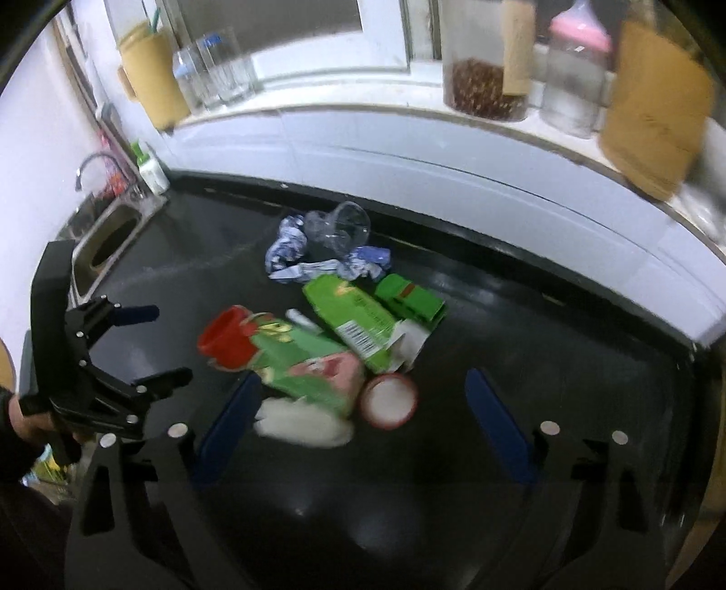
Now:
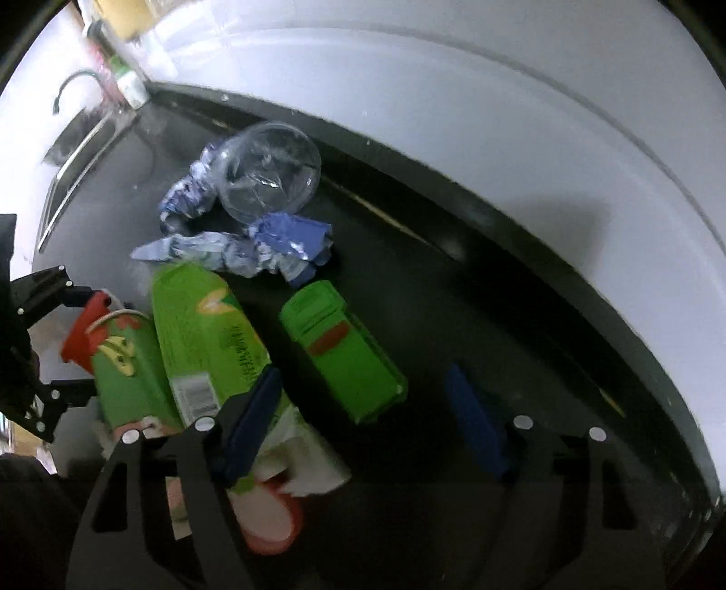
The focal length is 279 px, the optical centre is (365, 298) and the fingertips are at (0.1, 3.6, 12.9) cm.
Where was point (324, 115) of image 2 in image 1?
[366, 196]
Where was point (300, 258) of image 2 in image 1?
[380, 266]
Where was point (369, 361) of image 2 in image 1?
[428, 295]
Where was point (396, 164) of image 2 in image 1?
[413, 216]
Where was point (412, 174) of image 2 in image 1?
[421, 219]
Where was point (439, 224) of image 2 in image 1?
[438, 240]
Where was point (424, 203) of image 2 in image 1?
[430, 231]
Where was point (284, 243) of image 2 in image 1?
[372, 258]
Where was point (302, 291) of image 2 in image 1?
[387, 277]
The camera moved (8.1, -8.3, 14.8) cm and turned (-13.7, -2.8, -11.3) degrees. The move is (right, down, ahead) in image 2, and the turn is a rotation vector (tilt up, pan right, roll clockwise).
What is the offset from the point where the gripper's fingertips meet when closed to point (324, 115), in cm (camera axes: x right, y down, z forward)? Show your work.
Match in image 1: (366, 196)
Lens distortion: too large to triangulate
Depth ≈ 16.7 cm
Right of the camera ≈ -2.9 cm
Down from the camera ≈ -13.0 cm
From the fingertips = (right, down, depth) − fingertips = (-2.9, -13.0, 16.7) − (0.1, 3.6, 12.9) = (-3.0, -16.6, 3.8) cm
Between the fingers? no
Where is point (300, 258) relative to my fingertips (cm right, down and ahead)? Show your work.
Match in image 1: (380, 266)
Lens distortion: small
Corrected for the turn = (380, 266) rotated by (13.7, 2.8, 11.3) degrees = (408, 201)
Shift in x = 408 − 300 = 108 px
Pixels from centre = 408 − 365 = 43 px
Depth = (focal length × move right − pixels from centre × move ahead) ÷ shift = (279 × 8.1 − 43 × 14.8) ÷ 108 = (2259.9 − 636.4) ÷ 108 = 1623.5 ÷ 108 = 15.0 cm
Right of the camera = (x − centre x) × depth ÷ focal length = (300 − 365) × 15.0 ÷ 279 = -3.5 cm
Down from the camera = (y − centre y) × depth ÷ focal length = (258 − 298) × 15.0 ÷ 279 = -2.2 cm
From the fingertips = (right, down, depth) − fingertips = (-3.5, -2.2, 15.0) − (0.1, 3.6, 12.9) = (-3.6, -5.8, 2.1) cm
Between the fingers? no
